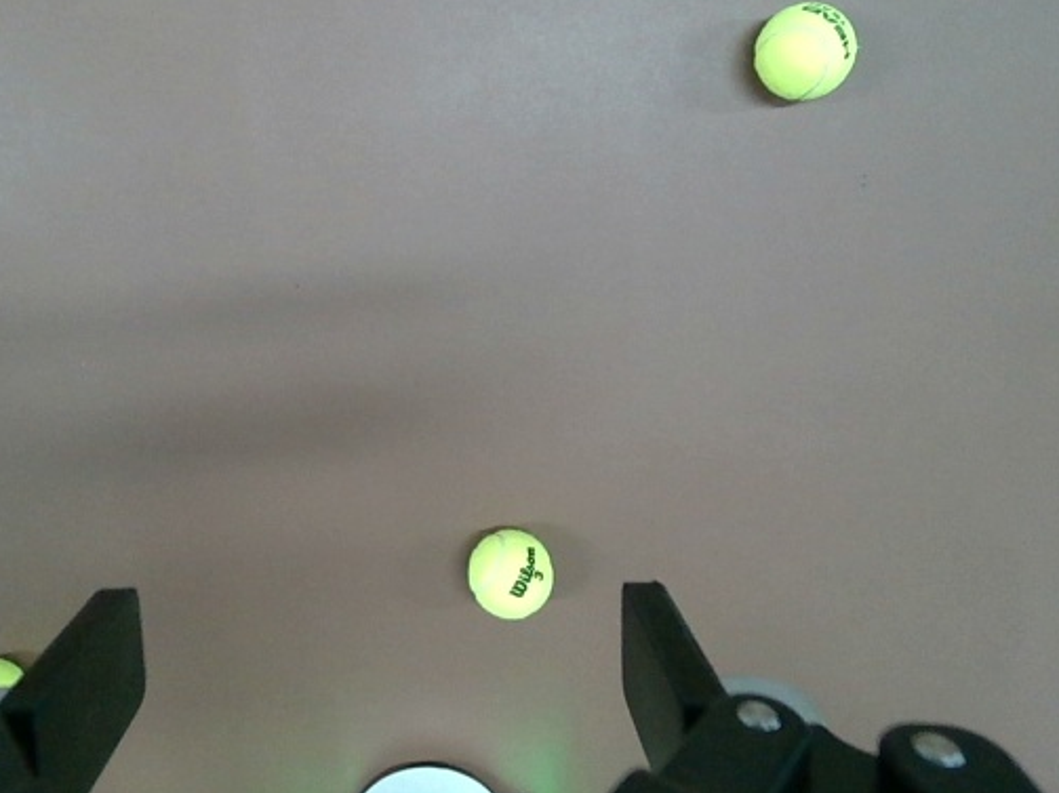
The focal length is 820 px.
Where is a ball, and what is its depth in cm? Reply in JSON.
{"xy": [807, 43], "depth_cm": 55.7}
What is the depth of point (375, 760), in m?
0.731
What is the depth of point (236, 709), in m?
0.725
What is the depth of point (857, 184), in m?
0.629
